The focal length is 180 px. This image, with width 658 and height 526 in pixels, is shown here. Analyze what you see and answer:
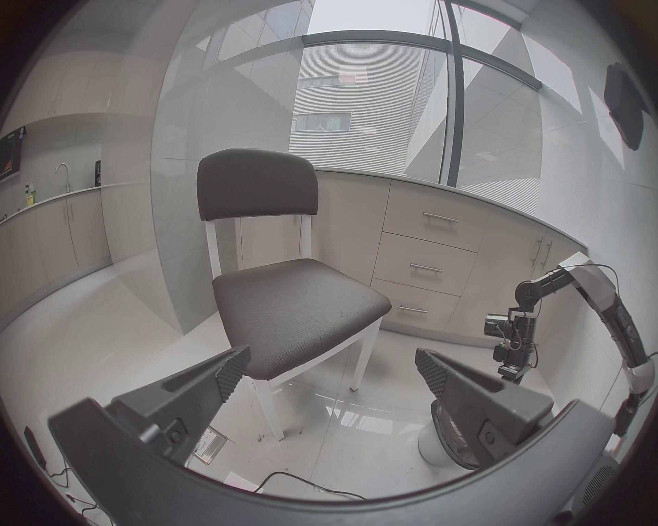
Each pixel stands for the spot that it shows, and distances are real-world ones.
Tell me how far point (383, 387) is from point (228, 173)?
0.930 meters

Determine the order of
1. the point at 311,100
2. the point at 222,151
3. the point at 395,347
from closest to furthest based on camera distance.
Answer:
1. the point at 222,151
2. the point at 395,347
3. the point at 311,100

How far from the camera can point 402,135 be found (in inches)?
38.81

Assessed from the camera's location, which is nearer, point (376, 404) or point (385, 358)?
point (376, 404)

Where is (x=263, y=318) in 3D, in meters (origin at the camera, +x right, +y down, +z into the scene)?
(-0.126, 0.108, 0.321)

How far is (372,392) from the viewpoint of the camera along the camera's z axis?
0.604 metres

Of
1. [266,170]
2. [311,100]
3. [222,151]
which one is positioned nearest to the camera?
[222,151]

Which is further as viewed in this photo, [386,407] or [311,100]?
[311,100]

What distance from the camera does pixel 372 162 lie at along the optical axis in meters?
1.105

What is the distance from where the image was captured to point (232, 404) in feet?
1.573

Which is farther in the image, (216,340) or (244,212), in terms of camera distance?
(216,340)

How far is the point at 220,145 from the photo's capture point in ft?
2.259

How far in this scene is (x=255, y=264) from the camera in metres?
0.979

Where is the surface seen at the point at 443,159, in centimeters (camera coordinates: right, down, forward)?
(75.5, -68.5, 94.8)

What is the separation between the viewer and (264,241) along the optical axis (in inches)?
35.97

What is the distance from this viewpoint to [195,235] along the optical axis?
70.1 cm

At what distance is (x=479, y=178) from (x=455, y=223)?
67.9 cm

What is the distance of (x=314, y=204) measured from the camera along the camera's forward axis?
24.66 inches

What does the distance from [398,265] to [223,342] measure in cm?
90.0

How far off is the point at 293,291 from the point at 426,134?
50.59 inches

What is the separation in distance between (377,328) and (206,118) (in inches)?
42.86

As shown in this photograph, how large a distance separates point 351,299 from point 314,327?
0.137m

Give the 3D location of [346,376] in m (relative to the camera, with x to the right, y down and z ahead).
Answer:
(0.074, 0.481, 0.669)
